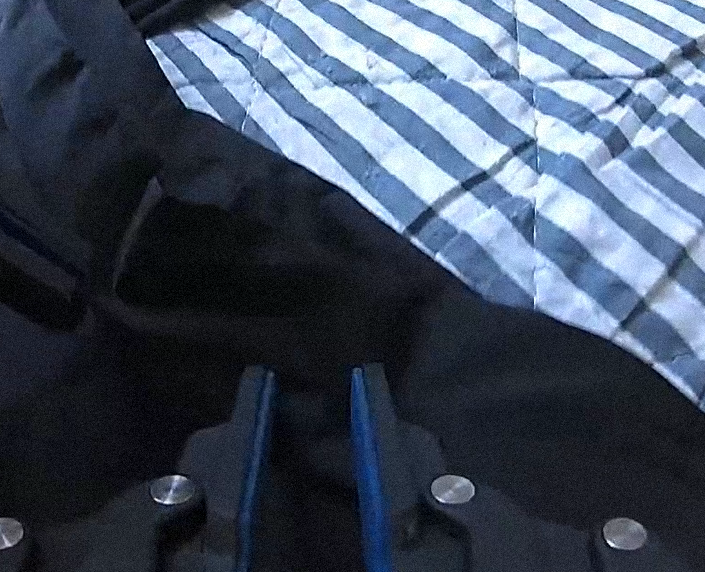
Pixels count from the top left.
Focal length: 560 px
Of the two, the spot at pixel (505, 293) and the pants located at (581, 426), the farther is the spot at pixel (505, 293).
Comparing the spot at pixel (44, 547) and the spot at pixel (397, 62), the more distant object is the spot at pixel (397, 62).
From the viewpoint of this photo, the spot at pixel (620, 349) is 11.1 cm away.
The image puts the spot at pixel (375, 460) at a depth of 8.2 cm.
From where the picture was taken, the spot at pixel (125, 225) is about 14.2 cm away.
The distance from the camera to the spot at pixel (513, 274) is 13.8 cm.
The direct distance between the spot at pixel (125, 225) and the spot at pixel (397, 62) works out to 10.1 cm.
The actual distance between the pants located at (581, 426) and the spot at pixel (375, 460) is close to 5.0 cm.
